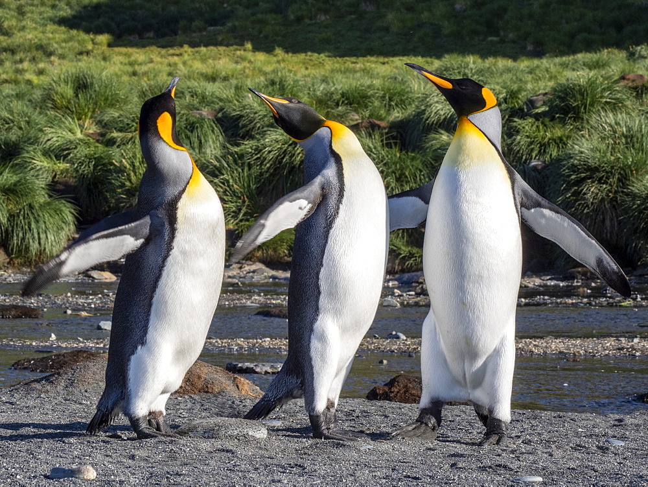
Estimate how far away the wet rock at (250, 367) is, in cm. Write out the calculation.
Endpoints: (225, 368), (281, 368)
Physical size ≈ 34.7 cm
Apparent size = 281 - 225 = 56 px
Focal length ≈ 1640 px
Depth = focal length × physical size / apparent size = 1640 × 34.7 / 56 = 1016.2 cm
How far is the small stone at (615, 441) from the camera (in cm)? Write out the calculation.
Endpoints: (605, 440), (624, 444)
Physical size ≈ 7.8 cm
Apparent size = √((624 - 605)² + (444 - 440)²) = 19 px
Depth = focal length × physical size / apparent size = 1640 × 7.8 / 19 = 673.3 cm
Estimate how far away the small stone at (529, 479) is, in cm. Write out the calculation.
Endpoints: (512, 479), (543, 479)
Physical size ≈ 10.0 cm
Apparent size = 543 - 512 = 31 px
Depth = focal length × physical size / apparent size = 1640 × 10.0 / 31 = 529.0 cm
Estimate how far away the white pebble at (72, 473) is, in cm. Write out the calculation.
Endpoints: (50, 471), (96, 472)
Physical size ≈ 14.3 cm
Apparent size = √((96 - 50)² + (472 - 471)²) = 46 px
Depth = focal length × physical size / apparent size = 1640 × 14.3 / 46 = 509.8 cm
